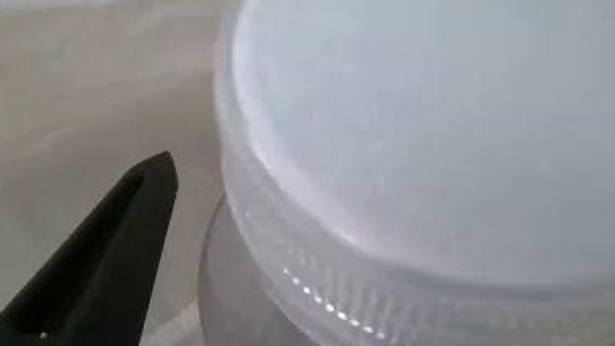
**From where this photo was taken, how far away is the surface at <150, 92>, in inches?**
Around 12 inches

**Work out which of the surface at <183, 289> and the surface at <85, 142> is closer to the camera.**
The surface at <183, 289>

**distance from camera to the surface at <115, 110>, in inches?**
Around 11 inches

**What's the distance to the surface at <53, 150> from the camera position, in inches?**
Around 11 inches

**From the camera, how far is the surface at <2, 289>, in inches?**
Around 9 inches

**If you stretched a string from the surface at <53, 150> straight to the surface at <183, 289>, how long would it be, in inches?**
Around 4 inches

